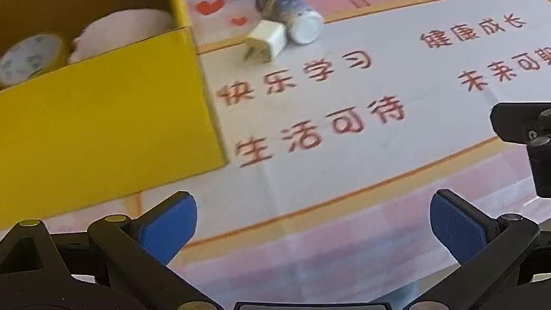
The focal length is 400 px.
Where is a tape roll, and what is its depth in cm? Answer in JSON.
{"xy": [28, 60], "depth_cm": 31.9}
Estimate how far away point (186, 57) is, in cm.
20.2
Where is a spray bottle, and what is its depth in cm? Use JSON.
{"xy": [284, 2], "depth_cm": 37.0}
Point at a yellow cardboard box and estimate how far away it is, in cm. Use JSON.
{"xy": [63, 116], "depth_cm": 19.0}
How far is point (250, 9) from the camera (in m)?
0.419
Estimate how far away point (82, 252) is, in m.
0.081
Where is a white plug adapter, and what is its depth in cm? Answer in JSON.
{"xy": [267, 42], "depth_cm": 33.8}
